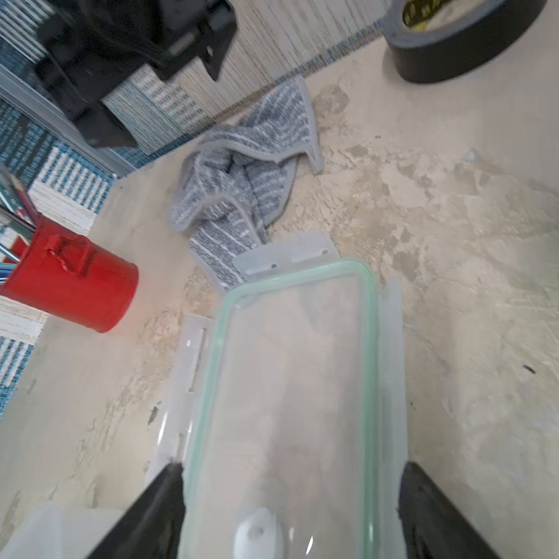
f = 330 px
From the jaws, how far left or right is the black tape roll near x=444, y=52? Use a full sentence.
The side offset from the fingertips to the black tape roll near x=444, y=52 works out to 105 millimetres to the right.
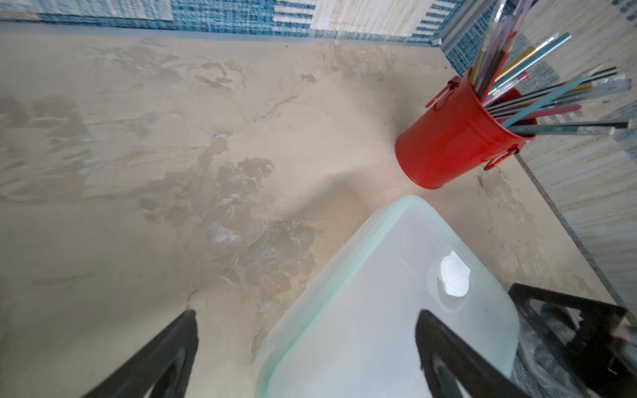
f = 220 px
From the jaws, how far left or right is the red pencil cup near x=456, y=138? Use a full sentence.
The side offset from the fingertips to the red pencil cup near x=456, y=138 works out to 168 millimetres to the right.
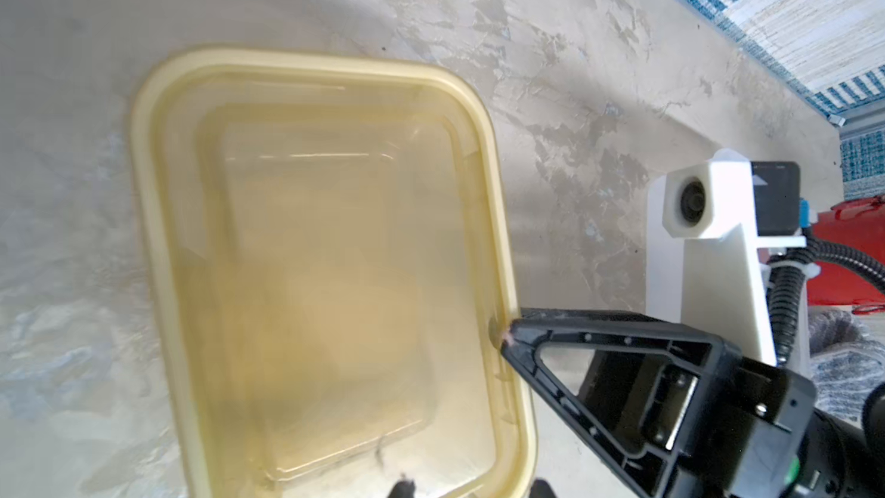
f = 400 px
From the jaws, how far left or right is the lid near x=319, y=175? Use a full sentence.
The side offset from the fingertips to the lid near x=319, y=175 works out to 76 millimetres to the left.
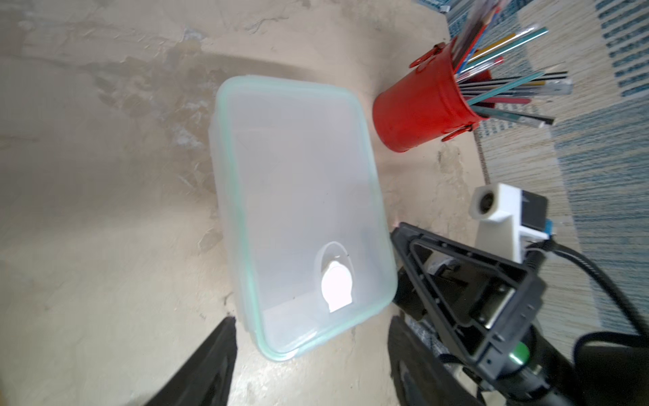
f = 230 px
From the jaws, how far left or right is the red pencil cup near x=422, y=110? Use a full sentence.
The side offset from the fingertips to the red pencil cup near x=422, y=110 works out to 134 millimetres to the right.
